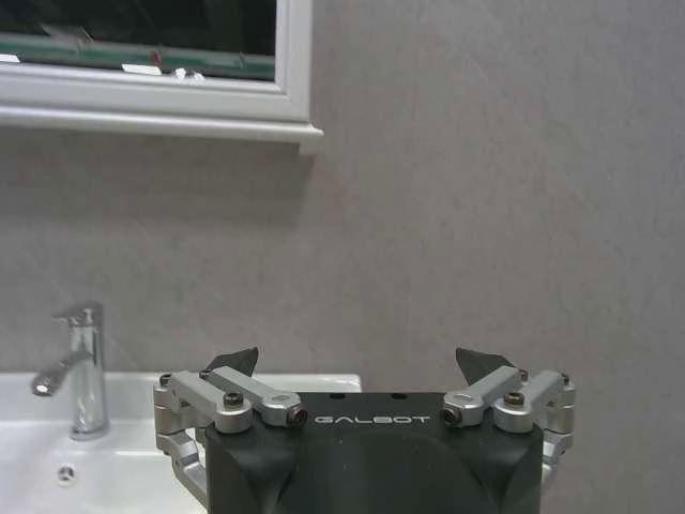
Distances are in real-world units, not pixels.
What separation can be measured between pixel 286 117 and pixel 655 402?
0.85m

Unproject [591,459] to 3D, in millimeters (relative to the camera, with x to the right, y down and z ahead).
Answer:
(477, 377, 780)

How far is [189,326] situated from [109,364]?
14.1 centimetres

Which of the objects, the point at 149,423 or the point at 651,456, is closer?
the point at 149,423

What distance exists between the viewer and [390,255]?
71.5cm

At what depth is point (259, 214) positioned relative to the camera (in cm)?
68.5

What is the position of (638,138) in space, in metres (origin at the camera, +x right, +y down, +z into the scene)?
(0.549, -0.222, 0.757)

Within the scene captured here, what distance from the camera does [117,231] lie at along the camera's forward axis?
0.66 meters

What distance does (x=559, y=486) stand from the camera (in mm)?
776

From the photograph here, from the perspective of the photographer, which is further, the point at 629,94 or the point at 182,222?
the point at 629,94

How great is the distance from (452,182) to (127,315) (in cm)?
58.2

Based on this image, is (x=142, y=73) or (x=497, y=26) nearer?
(x=142, y=73)

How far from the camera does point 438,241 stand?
724mm

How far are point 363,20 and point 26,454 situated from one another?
2.655 feet

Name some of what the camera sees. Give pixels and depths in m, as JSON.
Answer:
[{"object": "chrome tap", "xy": [76, 369], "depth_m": 0.576}]

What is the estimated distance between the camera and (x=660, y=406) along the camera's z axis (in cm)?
79.0

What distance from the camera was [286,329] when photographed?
0.70 meters

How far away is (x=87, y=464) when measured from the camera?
1.802ft
